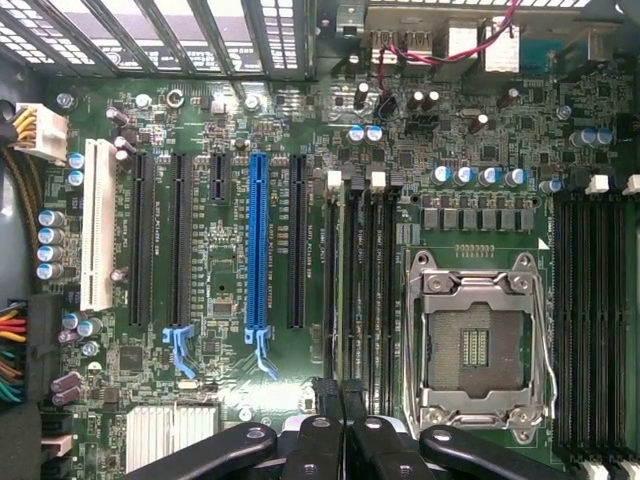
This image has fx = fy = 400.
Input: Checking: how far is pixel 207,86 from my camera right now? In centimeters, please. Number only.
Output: 21.5
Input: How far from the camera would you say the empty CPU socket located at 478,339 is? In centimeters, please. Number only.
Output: 21.2
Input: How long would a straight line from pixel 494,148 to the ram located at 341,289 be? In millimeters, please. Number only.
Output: 116
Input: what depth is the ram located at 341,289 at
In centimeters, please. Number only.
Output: 21.0
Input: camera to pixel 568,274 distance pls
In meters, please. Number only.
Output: 0.215
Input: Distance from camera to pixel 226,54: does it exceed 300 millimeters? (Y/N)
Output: N
